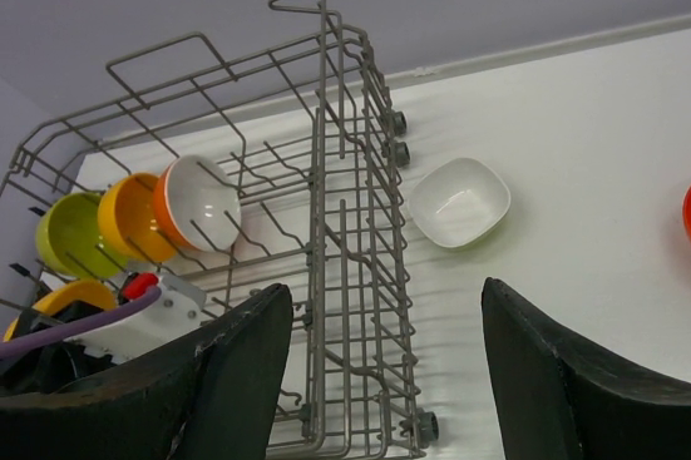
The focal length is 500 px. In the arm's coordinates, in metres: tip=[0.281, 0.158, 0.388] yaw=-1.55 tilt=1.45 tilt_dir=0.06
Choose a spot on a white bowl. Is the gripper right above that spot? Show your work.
White bowl: at (459, 202)
Where the gripper would land: (527, 459)
Error right in the image ≈ -0.035 m
Error up in the image ≈ 0.271 m
Image right, in the arm's axes = (cos(yaw), sin(yaw)) = (cos(-1.55), sin(-1.55)) = (0.021, -1.000)
Image up, in the arm's axes = (-sin(yaw), cos(yaw)) = (1.000, 0.021)
Move = error right × image right + error up × image up = -0.035 × (0.021, -1.000) + 0.271 × (1.000, 0.021) = (0.270, 0.041) m
Target = tip + move = (0.281, 0.158) + (0.270, 0.041) = (0.551, 0.199) m
Distance to move = √(0.270² + 0.041²) = 0.273 m
Lined up (within 0.02 m)? 0.273 ≥ 0.02, so no
